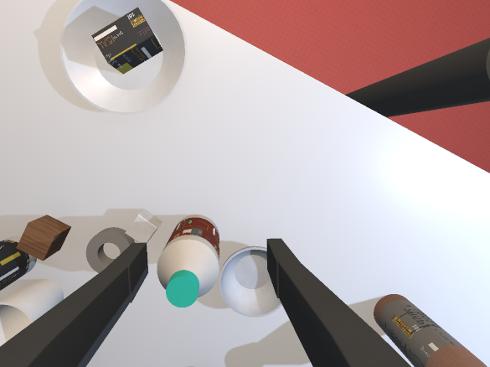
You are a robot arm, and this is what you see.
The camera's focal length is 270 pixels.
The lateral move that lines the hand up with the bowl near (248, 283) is 5 centimetres to the right.
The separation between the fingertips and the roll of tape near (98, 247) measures 30 centimetres.
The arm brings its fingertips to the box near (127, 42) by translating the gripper 10 centimetres to the left, 17 centimetres up and 19 centimetres forward.
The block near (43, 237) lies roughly 32 centimetres from the fingertips.
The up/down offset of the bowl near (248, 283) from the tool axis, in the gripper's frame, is 15 centimetres down.
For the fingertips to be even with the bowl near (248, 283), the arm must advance 24 centimetres.
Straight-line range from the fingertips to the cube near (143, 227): 24 centimetres.
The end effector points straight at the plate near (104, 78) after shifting 16 centimetres to the left and 14 centimetres up.
